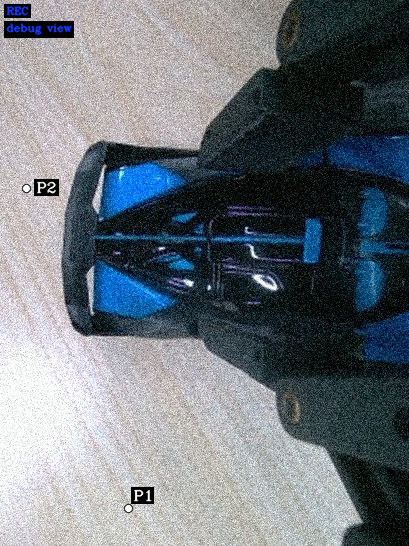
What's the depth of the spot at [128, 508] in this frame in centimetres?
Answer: Approx. 15.4 cm
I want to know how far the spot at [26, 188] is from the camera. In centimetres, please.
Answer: Approx. 19.7 cm
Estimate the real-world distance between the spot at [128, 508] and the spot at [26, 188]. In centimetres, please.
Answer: Approx. 16.3 cm
